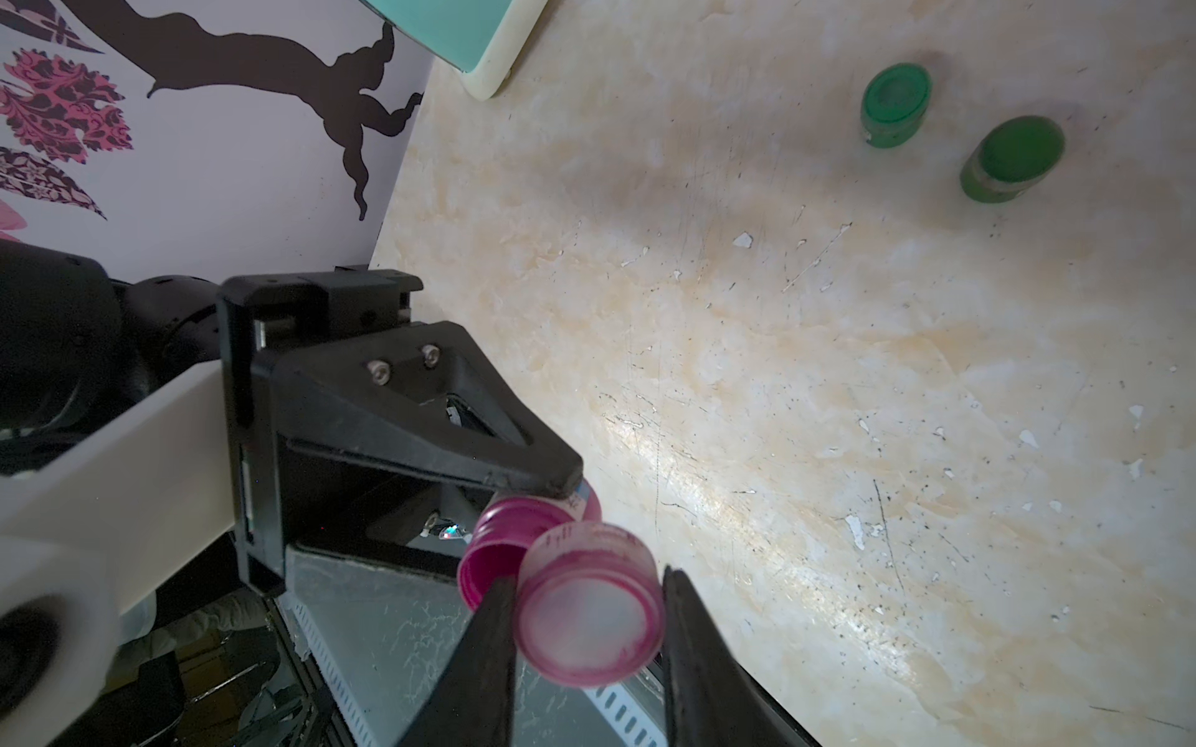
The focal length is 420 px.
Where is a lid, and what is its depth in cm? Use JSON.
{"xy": [587, 592], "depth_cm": 8.5}
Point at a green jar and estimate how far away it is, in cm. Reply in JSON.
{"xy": [1015, 157], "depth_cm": 21.7}
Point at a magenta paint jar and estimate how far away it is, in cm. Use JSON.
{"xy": [517, 517], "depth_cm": 10.3}
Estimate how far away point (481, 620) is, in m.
0.079
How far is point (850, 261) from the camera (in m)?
0.284
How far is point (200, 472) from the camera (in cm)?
11.8
